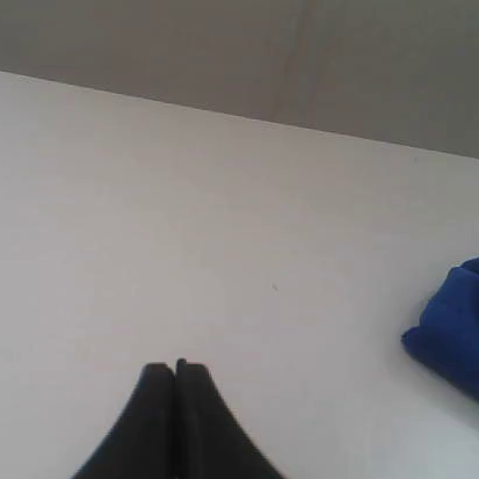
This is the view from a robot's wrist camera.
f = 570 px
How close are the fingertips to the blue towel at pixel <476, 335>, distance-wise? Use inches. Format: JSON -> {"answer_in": 14}
